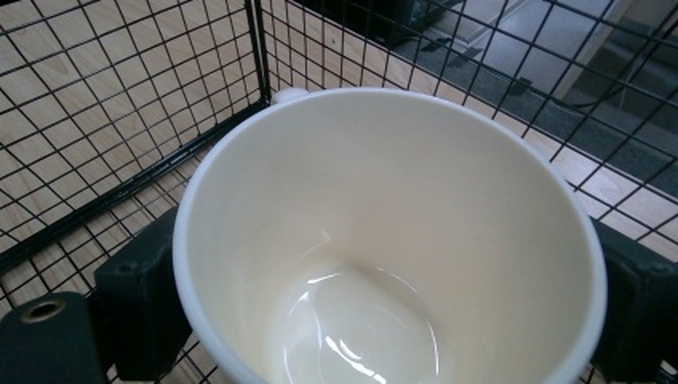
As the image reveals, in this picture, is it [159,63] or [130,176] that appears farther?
[159,63]

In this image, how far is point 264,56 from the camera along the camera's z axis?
21.3cm

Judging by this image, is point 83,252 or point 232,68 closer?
point 83,252

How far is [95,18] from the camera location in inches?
11.67

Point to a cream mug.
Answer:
(384, 240)

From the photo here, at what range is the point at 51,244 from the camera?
17.1cm

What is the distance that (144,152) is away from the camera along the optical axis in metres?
0.212

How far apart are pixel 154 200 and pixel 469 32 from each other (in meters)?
1.685

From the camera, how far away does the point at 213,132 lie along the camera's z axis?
0.706ft

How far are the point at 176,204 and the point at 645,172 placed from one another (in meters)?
1.327

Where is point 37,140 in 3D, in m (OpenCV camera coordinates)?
(-0.185, -0.032, 0.212)

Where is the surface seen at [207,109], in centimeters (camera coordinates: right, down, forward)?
(-9.0, -5.6, 23.9)

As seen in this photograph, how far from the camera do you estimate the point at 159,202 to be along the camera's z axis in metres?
0.190

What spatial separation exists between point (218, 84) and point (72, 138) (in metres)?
0.098

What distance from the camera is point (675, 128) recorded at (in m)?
1.258

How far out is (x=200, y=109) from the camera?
23.8 centimetres

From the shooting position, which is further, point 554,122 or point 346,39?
point 554,122

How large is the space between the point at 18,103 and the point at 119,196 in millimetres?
121
